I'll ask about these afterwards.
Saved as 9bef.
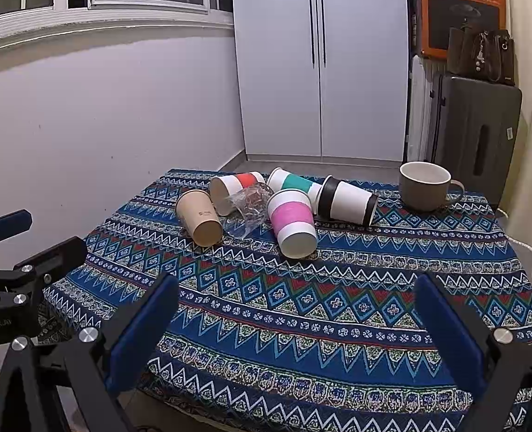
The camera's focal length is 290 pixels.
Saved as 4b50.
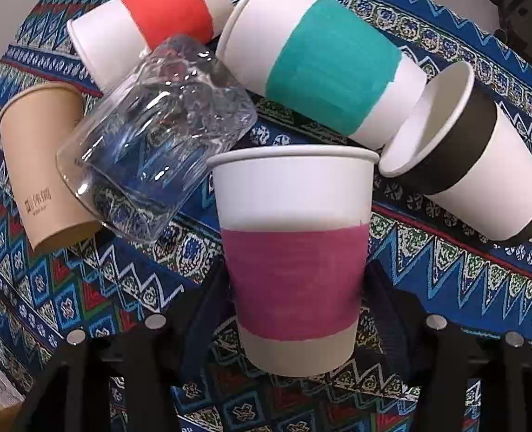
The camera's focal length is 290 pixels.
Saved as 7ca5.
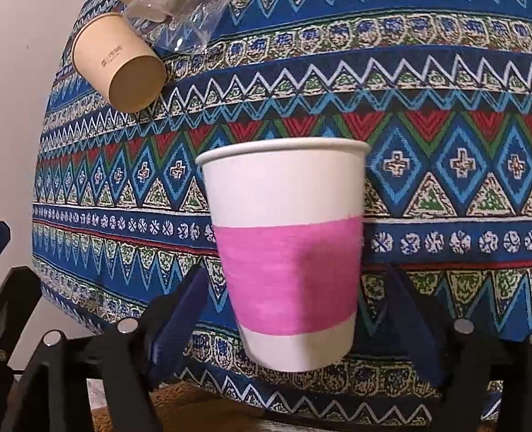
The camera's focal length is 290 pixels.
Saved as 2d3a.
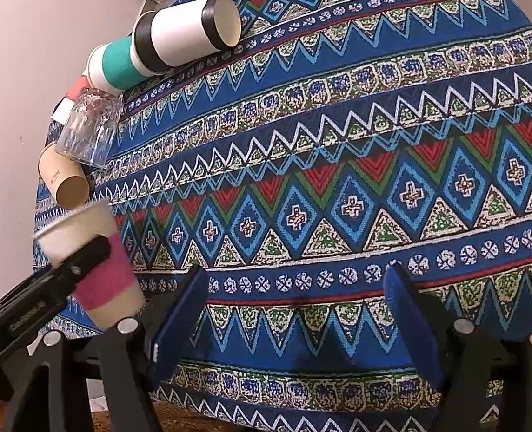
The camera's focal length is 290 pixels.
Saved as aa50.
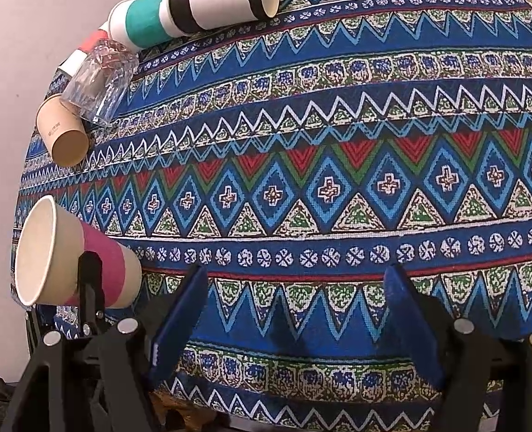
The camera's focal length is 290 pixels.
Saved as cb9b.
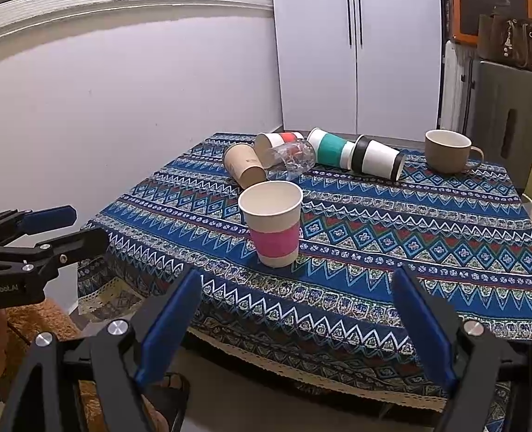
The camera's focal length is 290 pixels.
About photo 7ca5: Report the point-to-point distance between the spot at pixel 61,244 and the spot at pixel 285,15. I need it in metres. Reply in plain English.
From the spot at pixel 61,244 to the spot at pixel 285,15 it is 0.334m.
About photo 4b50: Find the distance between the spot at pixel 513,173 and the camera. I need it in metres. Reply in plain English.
Seen from the camera, the spot at pixel 513,173 lies at a depth of 0.093m.
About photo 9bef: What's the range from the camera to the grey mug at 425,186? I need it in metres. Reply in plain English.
The grey mug at 425,186 appears at a camera distance of 0.434m.
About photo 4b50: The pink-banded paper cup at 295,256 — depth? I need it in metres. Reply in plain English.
Measured from the camera, the pink-banded paper cup at 295,256 is 0.096m away.
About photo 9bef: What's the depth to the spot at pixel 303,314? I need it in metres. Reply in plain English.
The spot at pixel 303,314 is at a depth of 0.329m.
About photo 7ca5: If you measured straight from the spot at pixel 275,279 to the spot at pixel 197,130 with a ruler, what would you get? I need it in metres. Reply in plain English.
Straight-line distance, the spot at pixel 275,279 to the spot at pixel 197,130: 0.132m.
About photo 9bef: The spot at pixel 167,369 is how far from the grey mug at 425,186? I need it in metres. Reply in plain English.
distance from the grey mug at 425,186 to the spot at pixel 167,369 is roughly 0.472m
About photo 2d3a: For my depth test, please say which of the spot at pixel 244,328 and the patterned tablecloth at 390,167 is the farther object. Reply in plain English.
Of the two, the spot at pixel 244,328 and the patterned tablecloth at 390,167, the farther is the spot at pixel 244,328.
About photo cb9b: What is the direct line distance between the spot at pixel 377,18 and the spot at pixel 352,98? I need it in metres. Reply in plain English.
The vector from the spot at pixel 377,18 to the spot at pixel 352,98 has a length of 0.520m.
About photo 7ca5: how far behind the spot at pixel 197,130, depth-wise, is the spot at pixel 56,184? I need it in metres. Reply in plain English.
From the viewpoint, the spot at pixel 56,184 is farther than the spot at pixel 197,130 by approximately 0.098m.
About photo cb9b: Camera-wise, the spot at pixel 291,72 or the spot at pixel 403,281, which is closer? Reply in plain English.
Depth-wise, of the spot at pixel 291,72 and the spot at pixel 403,281, the nearer is the spot at pixel 403,281.
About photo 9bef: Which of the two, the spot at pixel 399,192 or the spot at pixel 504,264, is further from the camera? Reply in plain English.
As for the spot at pixel 399,192 and the spot at pixel 504,264, the farther away is the spot at pixel 399,192.
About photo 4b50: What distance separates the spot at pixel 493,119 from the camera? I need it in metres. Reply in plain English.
The range from the camera to the spot at pixel 493,119 is 0.088m.
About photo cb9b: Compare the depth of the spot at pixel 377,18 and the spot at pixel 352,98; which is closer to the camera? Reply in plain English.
Checking the spot at pixel 377,18 against the spot at pixel 352,98, the one with less depth is the spot at pixel 377,18.
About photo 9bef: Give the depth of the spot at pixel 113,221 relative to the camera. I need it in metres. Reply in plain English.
The estimated depth of the spot at pixel 113,221 from the camera is 0.557m.
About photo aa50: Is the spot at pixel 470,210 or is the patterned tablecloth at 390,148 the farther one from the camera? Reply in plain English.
In terms of distance to the camera, between the spot at pixel 470,210 and the patterned tablecloth at 390,148 the larger belongs to the patterned tablecloth at 390,148.
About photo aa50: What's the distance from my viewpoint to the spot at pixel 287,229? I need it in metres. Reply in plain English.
Measured from the camera, the spot at pixel 287,229 is 0.180m away.
